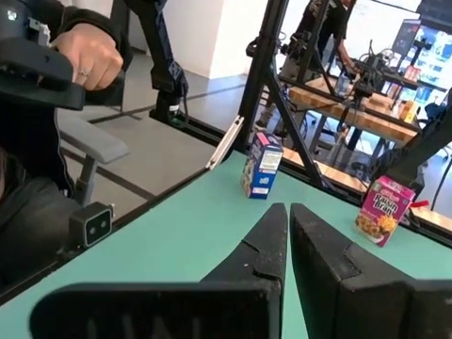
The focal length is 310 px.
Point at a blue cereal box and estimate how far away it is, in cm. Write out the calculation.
Location: (265, 155)
Edges: (251, 197), (271, 137)
Span in pixels = sqrt((271 - 251)^2 + (197 - 137)^2) = 63 px
True span ≈ 12.9 cm
Distance from the camera = focal length * true span / span in pixels = 310 * 12.9 / 63 = 63.5 cm
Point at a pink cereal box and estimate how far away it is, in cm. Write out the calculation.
Location: (389, 199)
Edges: (365, 235), (397, 183)
Span in pixels = sqrt((397 - 365)^2 + (235 - 183)^2) = 61 px
True span ≈ 12.3 cm
Distance from the camera = focal length * true span / span in pixels = 310 * 12.3 / 61 = 62.5 cm
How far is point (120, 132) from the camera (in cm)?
255.7
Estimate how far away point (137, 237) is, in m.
0.45
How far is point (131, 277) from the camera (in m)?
0.39
